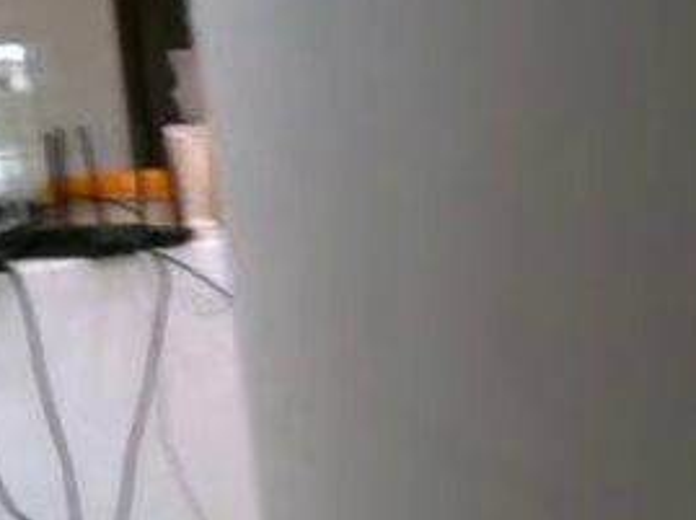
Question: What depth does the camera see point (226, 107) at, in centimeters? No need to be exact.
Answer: 5 centimeters.

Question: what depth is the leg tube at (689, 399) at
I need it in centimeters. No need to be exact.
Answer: 4 centimeters.

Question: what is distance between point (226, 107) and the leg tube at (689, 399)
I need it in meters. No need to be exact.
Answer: 0.03 meters.

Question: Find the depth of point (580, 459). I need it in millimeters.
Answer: 45 millimeters.

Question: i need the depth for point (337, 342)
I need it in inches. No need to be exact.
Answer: 2 inches.

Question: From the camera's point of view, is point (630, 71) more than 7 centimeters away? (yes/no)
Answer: No.

